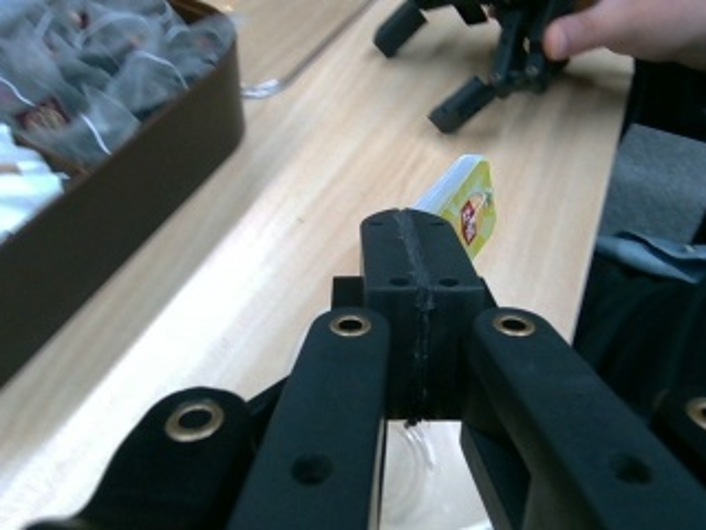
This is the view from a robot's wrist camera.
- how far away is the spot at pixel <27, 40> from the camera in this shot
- about 9.9 inches
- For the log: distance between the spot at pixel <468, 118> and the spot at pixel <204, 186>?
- about 6.8 inches
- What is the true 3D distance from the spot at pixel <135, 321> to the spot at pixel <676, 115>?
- about 15.2 inches
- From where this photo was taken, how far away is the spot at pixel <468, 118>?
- about 12.3 inches
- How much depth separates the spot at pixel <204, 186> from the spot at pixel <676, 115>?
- about 2.5 inches
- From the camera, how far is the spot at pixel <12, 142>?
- about 8.5 inches
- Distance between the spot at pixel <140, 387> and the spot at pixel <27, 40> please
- about 7.4 inches
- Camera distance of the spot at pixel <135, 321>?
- about 9.1 inches
